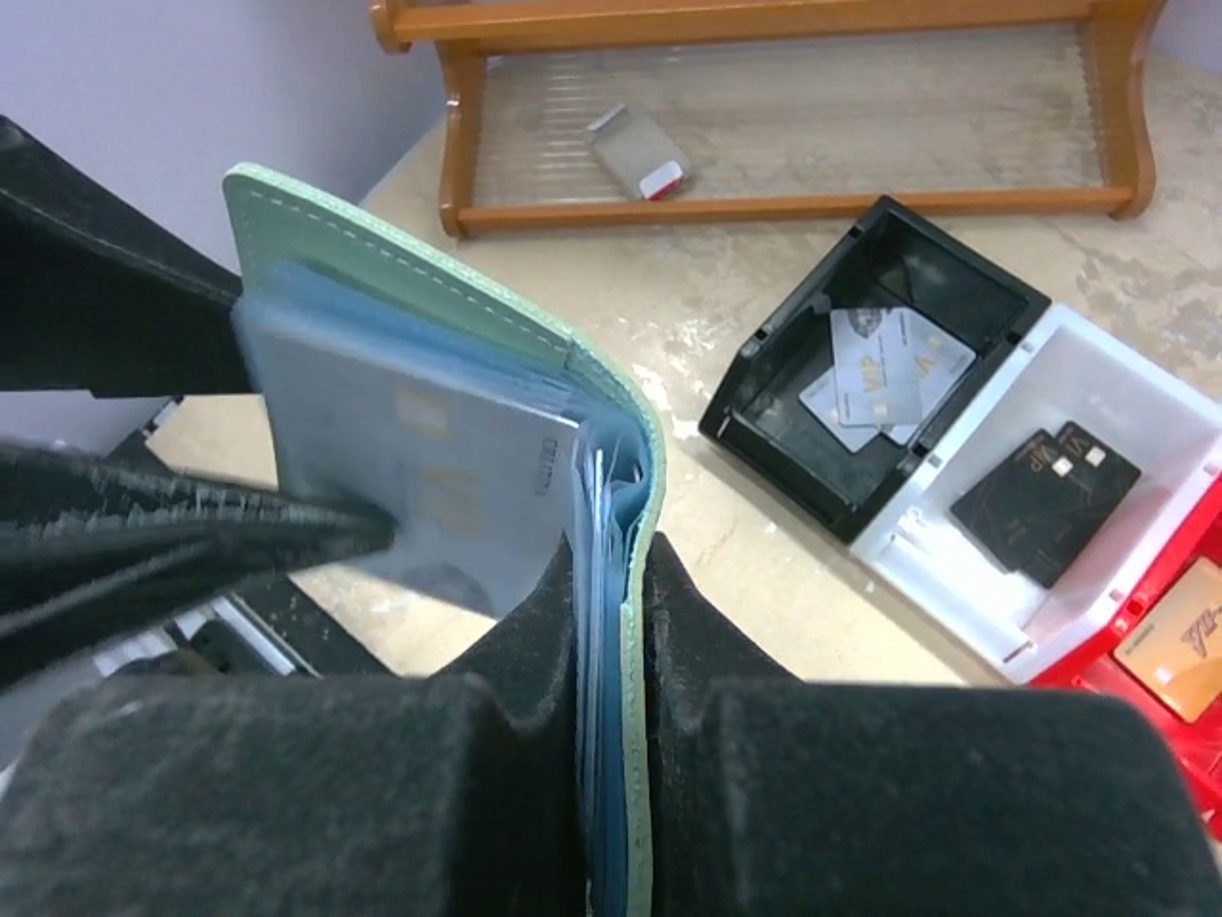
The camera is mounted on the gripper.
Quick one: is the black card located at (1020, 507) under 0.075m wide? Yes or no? yes
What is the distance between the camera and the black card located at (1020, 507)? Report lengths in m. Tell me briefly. Estimated at 0.469m.
